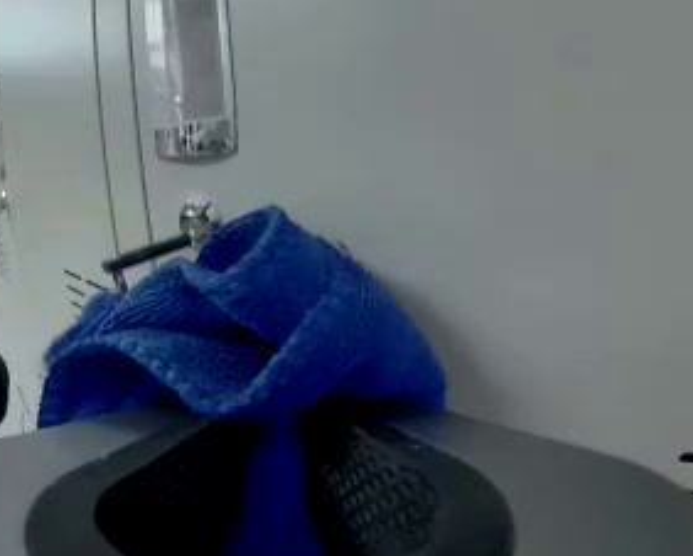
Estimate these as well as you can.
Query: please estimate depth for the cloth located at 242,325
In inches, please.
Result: It's about 3.7 inches away.
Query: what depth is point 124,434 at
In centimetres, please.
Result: Depth: 7.1 centimetres.
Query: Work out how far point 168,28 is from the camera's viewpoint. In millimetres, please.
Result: It's 97 millimetres away.
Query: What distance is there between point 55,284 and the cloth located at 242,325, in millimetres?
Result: 217 millimetres
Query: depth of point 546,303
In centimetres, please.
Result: Maybe 7.6 centimetres.
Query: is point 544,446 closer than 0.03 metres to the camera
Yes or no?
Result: no
